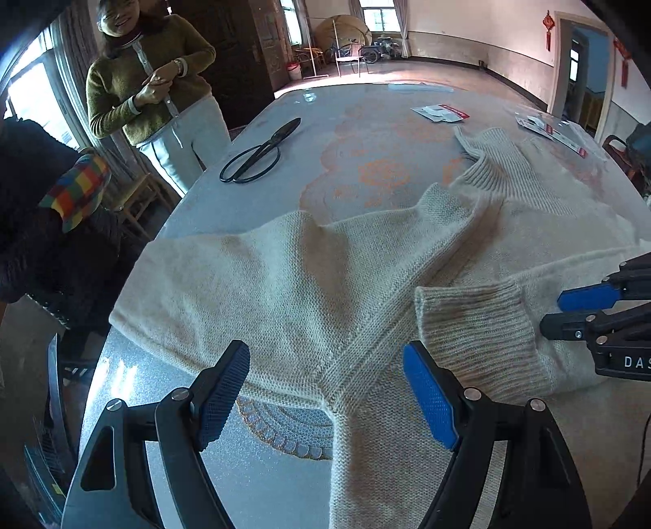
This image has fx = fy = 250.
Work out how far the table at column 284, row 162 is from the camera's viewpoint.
30.7 centimeters
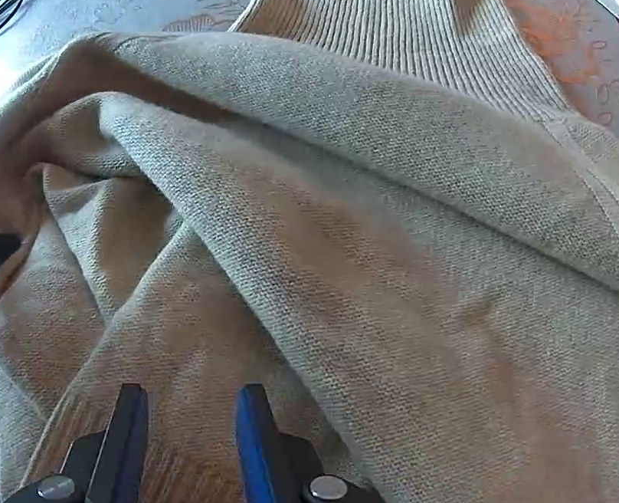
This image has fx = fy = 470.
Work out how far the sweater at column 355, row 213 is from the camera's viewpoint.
18.1 centimeters
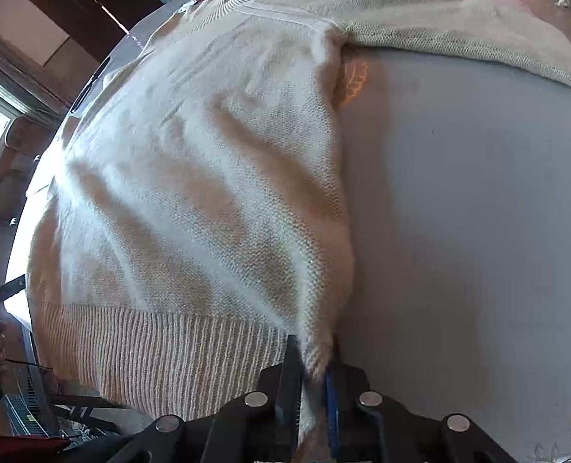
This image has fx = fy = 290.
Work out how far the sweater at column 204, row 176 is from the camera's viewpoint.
15.2 centimeters
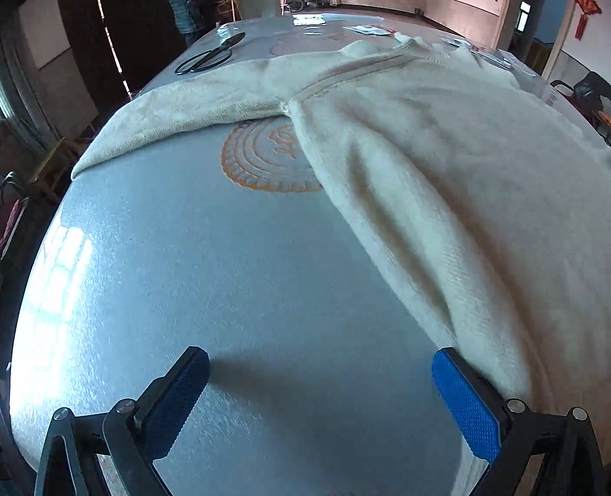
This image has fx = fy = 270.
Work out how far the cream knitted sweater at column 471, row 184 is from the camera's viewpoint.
16.4 centimeters
